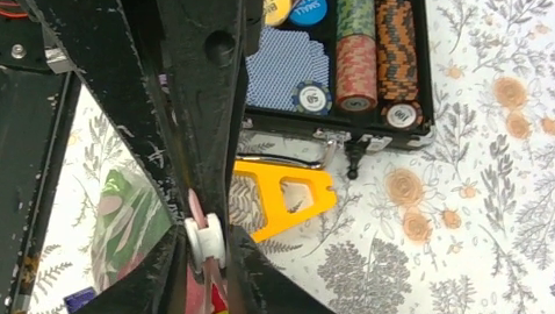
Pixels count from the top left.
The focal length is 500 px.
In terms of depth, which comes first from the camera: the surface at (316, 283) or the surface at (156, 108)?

surface at (156, 108)

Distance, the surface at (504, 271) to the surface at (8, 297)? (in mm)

466

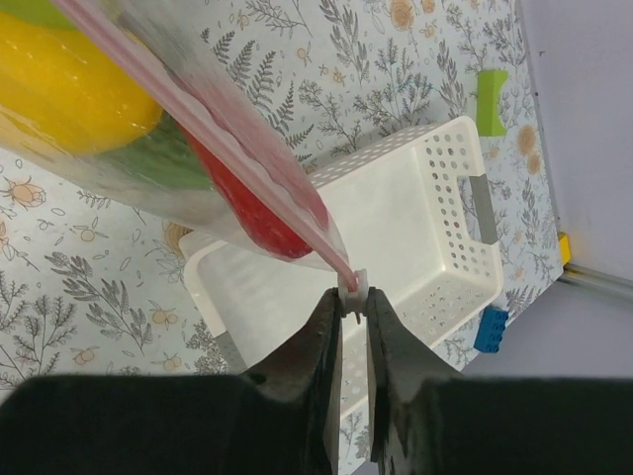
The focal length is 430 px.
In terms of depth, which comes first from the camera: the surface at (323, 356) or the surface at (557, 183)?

surface at (323, 356)

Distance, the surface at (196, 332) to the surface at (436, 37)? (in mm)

394

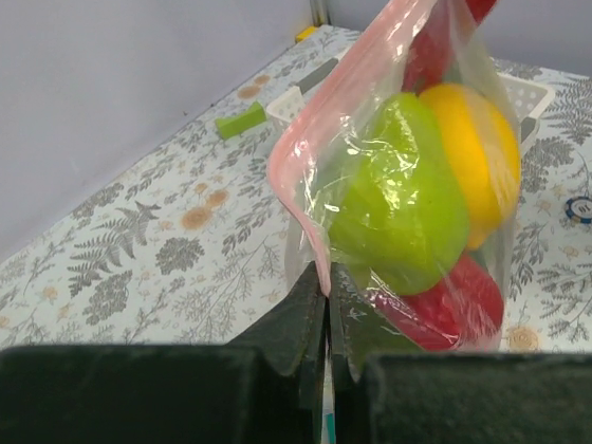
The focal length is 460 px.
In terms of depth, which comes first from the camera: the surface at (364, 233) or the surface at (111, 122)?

surface at (364, 233)

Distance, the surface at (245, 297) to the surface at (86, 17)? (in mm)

427

